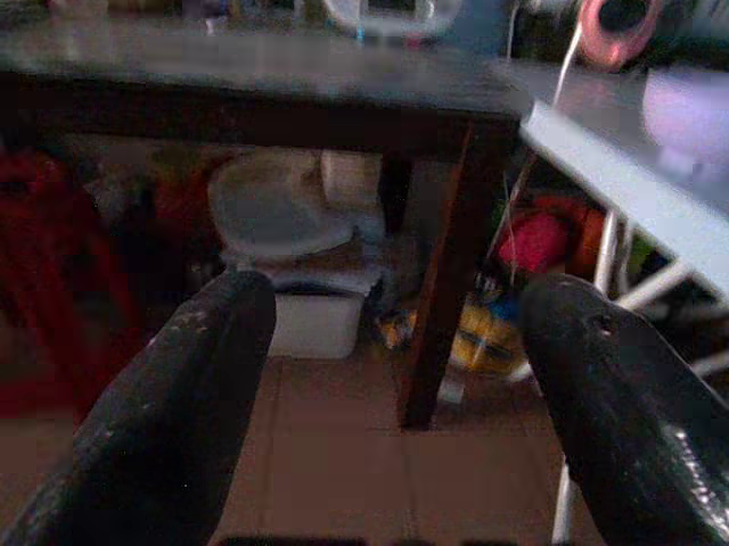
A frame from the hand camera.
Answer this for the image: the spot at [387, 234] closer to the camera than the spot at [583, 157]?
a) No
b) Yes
a) No
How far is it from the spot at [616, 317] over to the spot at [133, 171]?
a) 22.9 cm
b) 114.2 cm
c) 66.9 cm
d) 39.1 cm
b) 114.2 cm
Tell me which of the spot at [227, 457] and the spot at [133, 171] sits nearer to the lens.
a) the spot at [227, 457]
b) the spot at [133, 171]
a) the spot at [227, 457]
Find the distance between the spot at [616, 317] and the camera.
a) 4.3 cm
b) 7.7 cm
b) 7.7 cm
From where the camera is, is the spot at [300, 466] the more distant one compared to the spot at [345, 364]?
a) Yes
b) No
b) No
